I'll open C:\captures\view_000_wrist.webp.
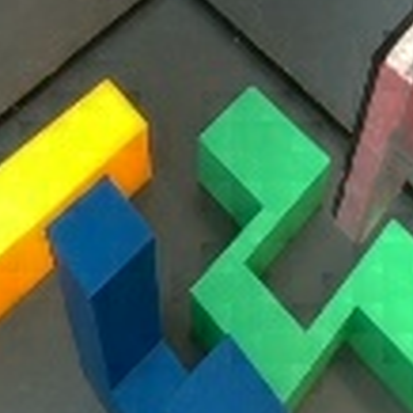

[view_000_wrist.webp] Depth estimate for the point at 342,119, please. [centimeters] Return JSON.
{"estimate_cm": 37.0}

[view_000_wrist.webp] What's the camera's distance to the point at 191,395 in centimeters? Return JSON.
{"estimate_cm": 19.5}

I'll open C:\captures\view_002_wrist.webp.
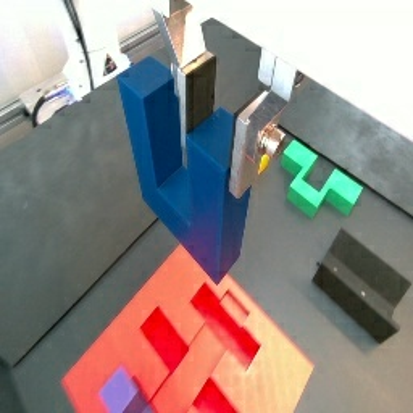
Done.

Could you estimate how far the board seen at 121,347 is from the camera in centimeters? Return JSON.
{"estimate_cm": 33.6}

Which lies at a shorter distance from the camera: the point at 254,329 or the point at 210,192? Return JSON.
{"estimate": "point at 210,192"}

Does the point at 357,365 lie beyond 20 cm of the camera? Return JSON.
{"estimate": true}

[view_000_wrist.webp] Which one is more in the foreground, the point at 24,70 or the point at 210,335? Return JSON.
{"estimate": "point at 210,335"}

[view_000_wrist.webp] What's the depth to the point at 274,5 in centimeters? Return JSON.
{"estimate_cm": 38.7}

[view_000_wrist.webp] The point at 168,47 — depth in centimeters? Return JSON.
{"estimate_cm": 40.8}

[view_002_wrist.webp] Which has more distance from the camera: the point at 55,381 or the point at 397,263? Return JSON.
{"estimate": "point at 397,263"}

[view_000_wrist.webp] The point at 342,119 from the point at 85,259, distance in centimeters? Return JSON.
{"estimate_cm": 20.8}

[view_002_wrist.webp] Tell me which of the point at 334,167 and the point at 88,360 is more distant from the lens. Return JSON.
{"estimate": "point at 334,167"}

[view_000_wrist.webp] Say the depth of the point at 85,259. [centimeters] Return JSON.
{"estimate_cm": 21.6}

